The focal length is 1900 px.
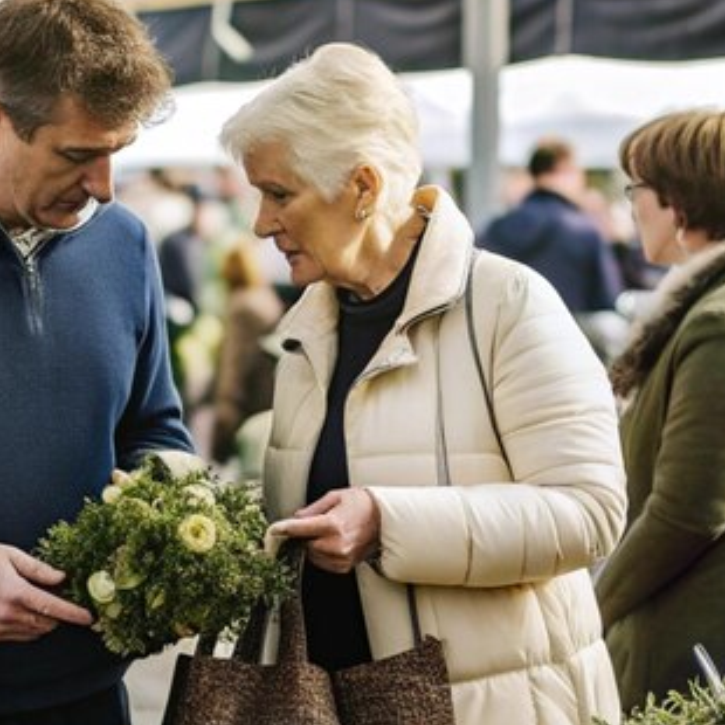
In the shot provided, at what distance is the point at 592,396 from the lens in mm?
2584

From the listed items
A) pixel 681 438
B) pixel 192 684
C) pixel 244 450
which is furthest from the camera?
pixel 244 450

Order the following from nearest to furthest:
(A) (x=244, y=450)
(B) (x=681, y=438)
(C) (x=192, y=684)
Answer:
1. (C) (x=192, y=684)
2. (B) (x=681, y=438)
3. (A) (x=244, y=450)

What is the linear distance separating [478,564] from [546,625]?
219 millimetres

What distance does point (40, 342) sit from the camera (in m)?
2.55

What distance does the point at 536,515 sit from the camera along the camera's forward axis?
2.47 meters

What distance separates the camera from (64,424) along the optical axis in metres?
2.56

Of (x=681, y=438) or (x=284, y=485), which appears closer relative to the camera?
(x=284, y=485)

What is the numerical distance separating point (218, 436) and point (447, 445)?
22.0 feet

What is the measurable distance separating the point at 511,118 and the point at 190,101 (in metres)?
2.20

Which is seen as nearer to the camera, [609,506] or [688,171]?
[609,506]

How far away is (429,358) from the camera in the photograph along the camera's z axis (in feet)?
8.44

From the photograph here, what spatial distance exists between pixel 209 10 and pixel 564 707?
5.66 m

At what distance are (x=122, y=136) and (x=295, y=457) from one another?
20.6 inches

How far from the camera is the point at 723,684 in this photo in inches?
118

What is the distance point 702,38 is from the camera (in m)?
6.08

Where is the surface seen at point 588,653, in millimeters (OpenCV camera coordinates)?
(317, 411, 2695)

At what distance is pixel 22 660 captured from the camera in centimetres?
251

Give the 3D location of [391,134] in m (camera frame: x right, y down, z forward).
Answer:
(0.04, -0.31, 2.62)

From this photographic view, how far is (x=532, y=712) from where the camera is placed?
2.59 metres

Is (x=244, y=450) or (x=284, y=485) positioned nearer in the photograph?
(x=284, y=485)

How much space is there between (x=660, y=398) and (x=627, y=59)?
3.04 meters

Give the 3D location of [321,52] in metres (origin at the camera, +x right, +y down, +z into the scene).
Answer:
(-0.06, -0.42, 2.61)
